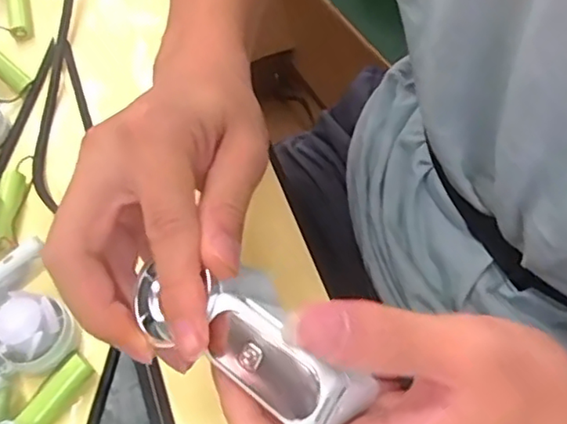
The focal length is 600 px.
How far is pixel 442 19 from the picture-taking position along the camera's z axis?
0.307m

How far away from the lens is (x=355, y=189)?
1.652 feet

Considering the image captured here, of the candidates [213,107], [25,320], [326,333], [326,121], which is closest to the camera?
[326,333]

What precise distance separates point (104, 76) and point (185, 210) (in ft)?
0.792

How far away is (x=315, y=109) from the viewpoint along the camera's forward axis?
4.079 ft

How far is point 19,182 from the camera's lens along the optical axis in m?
0.372

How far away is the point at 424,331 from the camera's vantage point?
0.195m

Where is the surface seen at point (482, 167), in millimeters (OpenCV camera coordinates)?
(128, -29, 388)

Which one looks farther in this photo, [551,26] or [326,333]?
[551,26]

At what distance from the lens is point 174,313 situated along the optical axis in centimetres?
21.5

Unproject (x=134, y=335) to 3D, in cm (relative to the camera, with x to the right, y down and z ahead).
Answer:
(-5.7, 4.7, 23.0)

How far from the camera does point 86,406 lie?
0.317 meters

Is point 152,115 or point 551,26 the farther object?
point 551,26

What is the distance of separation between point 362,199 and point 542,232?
6.96 inches

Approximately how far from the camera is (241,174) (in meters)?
0.256

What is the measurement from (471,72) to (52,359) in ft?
0.888

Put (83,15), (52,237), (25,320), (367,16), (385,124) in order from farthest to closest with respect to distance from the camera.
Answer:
(367,16)
(385,124)
(83,15)
(25,320)
(52,237)

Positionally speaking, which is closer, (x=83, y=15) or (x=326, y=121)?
(x=83, y=15)

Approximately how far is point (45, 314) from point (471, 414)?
21.6cm

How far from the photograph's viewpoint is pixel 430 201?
44.7 cm

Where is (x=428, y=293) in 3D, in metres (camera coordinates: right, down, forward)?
(0.108, 0.061, 0.449)

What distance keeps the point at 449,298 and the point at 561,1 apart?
23.9cm

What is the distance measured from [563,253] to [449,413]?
178mm
